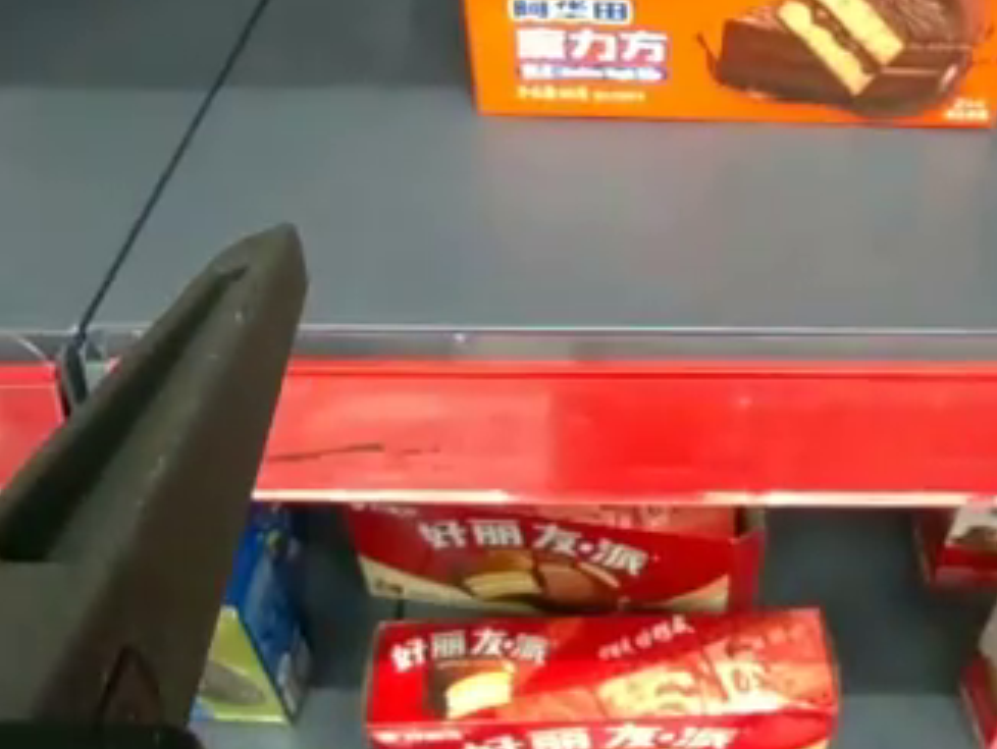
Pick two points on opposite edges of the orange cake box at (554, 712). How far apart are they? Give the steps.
Physical span ≈ 23.1 cm
Edges: (368, 719), (835, 703)
Apparent span = √((835 − 368)² + (719 − 703)²) = 467 px
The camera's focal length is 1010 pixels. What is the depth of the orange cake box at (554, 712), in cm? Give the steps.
Distance from the camera = focal length × physical span / apparent span = 1010 × 23.1 / 467 = 50.0 cm
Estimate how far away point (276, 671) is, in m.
0.568
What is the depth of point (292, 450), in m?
0.272
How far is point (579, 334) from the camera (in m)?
0.267
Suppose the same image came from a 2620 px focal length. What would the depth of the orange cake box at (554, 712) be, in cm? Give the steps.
Distance from the camera = focal length × physical span / apparent span = 2620 × 23.1 / 467 = 129.6 cm
